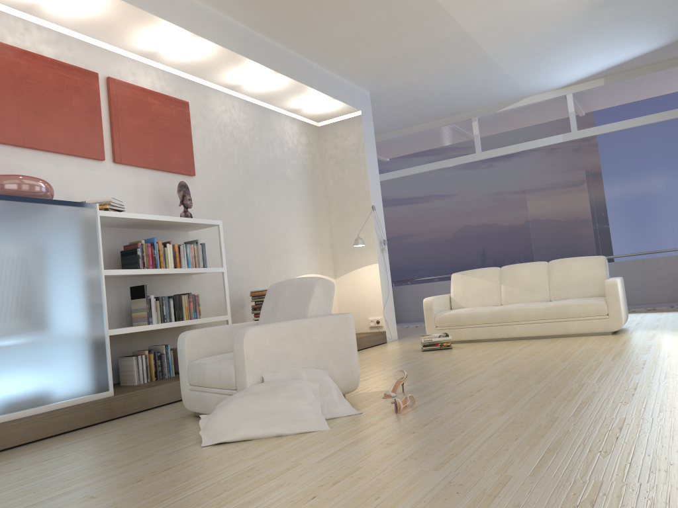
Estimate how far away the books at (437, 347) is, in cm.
650.7
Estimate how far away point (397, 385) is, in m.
3.903
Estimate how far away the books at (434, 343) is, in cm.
651.0
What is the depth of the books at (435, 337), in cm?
651.5
